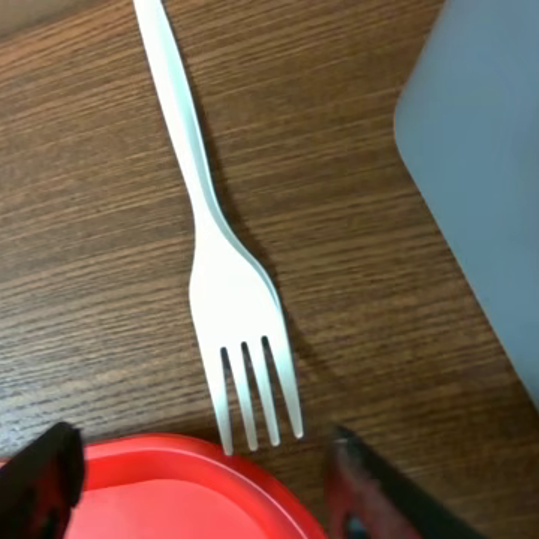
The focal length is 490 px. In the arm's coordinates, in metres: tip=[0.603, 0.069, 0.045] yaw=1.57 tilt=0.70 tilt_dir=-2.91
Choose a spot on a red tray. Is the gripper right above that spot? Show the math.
Red tray: pixel (168, 491)
Going straight down, the gripper lands at: (231, 428)
Gap right in the picture ≈ -0.018 m
Gap up in the picture ≈ -0.018 m
Picture right, in the arm's axes = (cos(yaw), sin(yaw)) = (cos(1.57), sin(1.57)) = (0.001, 1.000)
Picture up, in the arm's axes = (-sin(yaw), cos(yaw)) = (-1.000, 0.001)
Move = gap right × picture right + gap up × picture up = -0.018 × (0.001, 1.000) + (-0.018) × (-1.000, 0.001) = (0.018, -0.018) m
Goal = tip + move = (0.603, 0.069) + (0.018, -0.018) = (0.621, 0.051) m
Length of the move = √(0.018² + (-0.018)²) = 0.025 m
Lined up (within 0.02 m)? 0.025 ≥ 0.02, so no
